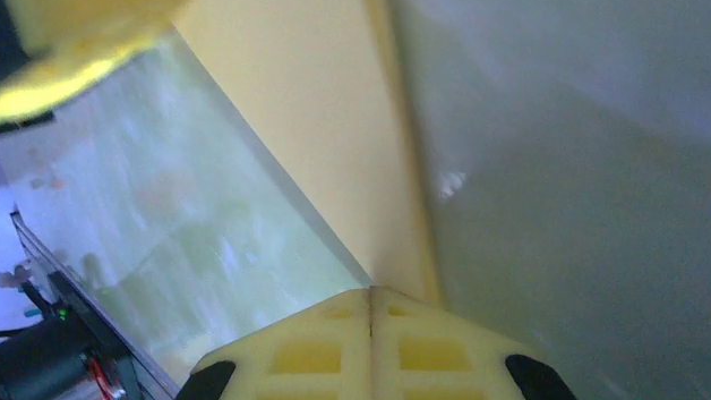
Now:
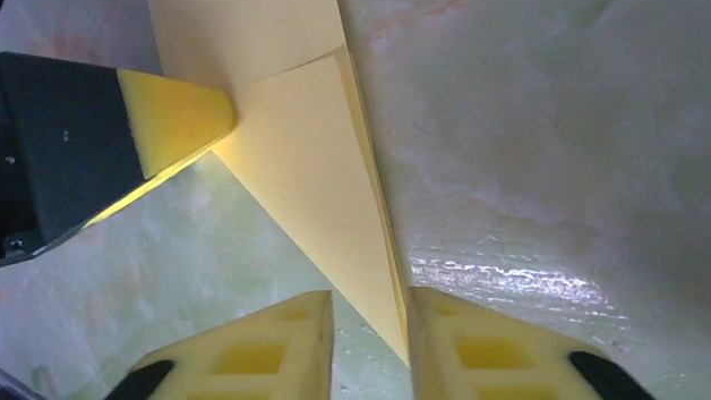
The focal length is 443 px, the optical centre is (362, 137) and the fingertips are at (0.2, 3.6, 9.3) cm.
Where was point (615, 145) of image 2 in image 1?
out of view
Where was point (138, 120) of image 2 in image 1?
out of view
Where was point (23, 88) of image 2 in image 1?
out of view
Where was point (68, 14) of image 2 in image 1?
out of view
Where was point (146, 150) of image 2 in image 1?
[20, 2]
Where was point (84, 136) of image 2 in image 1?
out of view
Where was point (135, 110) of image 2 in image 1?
out of view
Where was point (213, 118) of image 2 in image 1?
out of view
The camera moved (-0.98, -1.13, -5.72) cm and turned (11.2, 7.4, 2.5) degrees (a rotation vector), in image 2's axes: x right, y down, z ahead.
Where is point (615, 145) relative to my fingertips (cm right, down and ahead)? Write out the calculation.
Same point in image 1: out of view, so can't triangulate
Estimated depth ≈ 9.7 cm
Right of the camera = (x − centre x) × depth / focal length = (615 − 362) × 9.7 / 443 = 5.5 cm
Down from the camera = (y − centre y) × depth / focal length = (145 − 137) × 9.7 / 443 = 0.2 cm
From the fingertips = (right, down, depth) − fingertips = (5.5, 0.2, 9.7) − (0.2, 3.6, 9.3) = (5.3, -3.4, 0.4) cm
Between the fingers? no
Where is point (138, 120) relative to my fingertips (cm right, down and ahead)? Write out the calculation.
Same point in image 1: out of view, so can't triangulate
Estimated depth ≈ 13.5 cm
Right of the camera = (x − centre x) × depth / focal length = (138 − 362) × 13.5 / 443 = -6.8 cm
Down from the camera = (y − centre y) × depth / focal length = (120 − 137) × 13.5 / 443 = -0.5 cm
From the fingertips = (right, down, depth) − fingertips = (-6.8, -0.5, 13.5) − (0.2, 3.6, 9.3) = (-7.0, -4.1, 4.2) cm
Between the fingers? no
